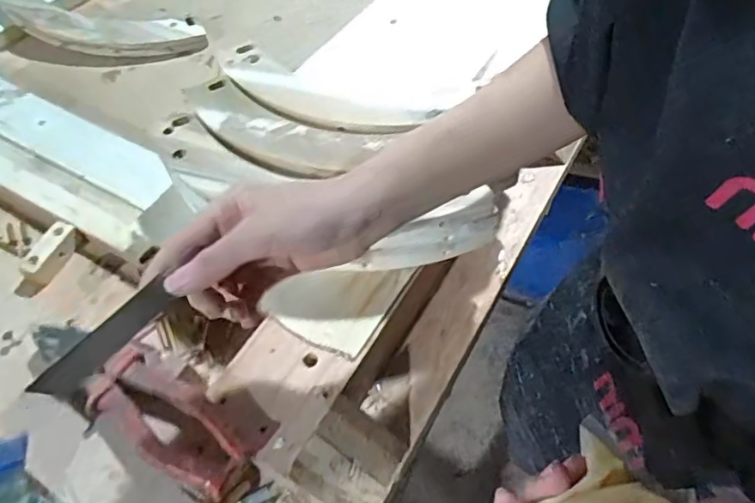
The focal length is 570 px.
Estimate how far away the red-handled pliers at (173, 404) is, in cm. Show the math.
Edges: (104, 369), (248, 478)
Actual size parallel to the image plane ≈ 11.7 cm
Size in the image = √((248 − 104)² + (478 − 369)²) = 181 px
Depth = focal length × actual size / size in the image = 570 × 11.7 / 181 = 36.8 cm
